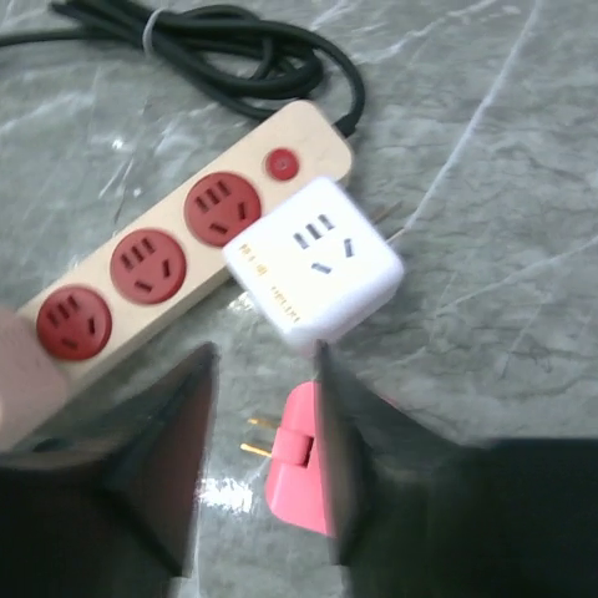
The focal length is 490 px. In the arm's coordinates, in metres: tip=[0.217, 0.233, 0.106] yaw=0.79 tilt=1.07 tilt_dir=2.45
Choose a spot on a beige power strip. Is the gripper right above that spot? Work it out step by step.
Beige power strip: pixel (294, 148)
Going straight down, the gripper lands at: (305, 370)
Offset right in the image ≈ -0.001 m
Offset up in the image ≈ 0.105 m
Image right, in the arm's axes = (cos(yaw), sin(yaw)) = (cos(0.79), sin(0.79)) = (0.704, 0.710)
Image up, in the arm's axes = (-sin(yaw), cos(yaw)) = (-0.710, 0.704)
Move = offset right × image right + offset up × image up = -0.001 × (0.704, 0.710) + 0.105 × (-0.710, 0.704) = (-0.075, 0.073) m
New position = tip + move = (0.217, 0.233) + (-0.075, 0.073) = (0.142, 0.306) m
Length of the move = √((-0.075)² + 0.073²) = 0.105 m
Lined up (within 0.02 m)? 0.105 ≥ 0.02, so no
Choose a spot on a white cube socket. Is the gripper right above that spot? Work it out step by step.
White cube socket: pixel (314, 264)
Going straight down, the gripper lands at: (305, 370)
Offset right in the image ≈ 0.011 m
Offset up in the image ≈ 0.039 m
Image right, in the arm's axes = (cos(yaw), sin(yaw)) = (cos(0.79), sin(0.79)) = (0.704, 0.710)
Image up, in the arm's axes = (-sin(yaw), cos(yaw)) = (-0.710, 0.704)
Move = offset right × image right + offset up × image up = 0.011 × (0.704, 0.710) + 0.039 × (-0.710, 0.704) = (-0.020, 0.035) m
New position = tip + move = (0.217, 0.233) + (-0.020, 0.035) = (0.197, 0.268) m
Length of the move = √((-0.020)² + 0.035²) = 0.040 m
Lined up (within 0.02 m)? 0.040 ≥ 0.02, so no
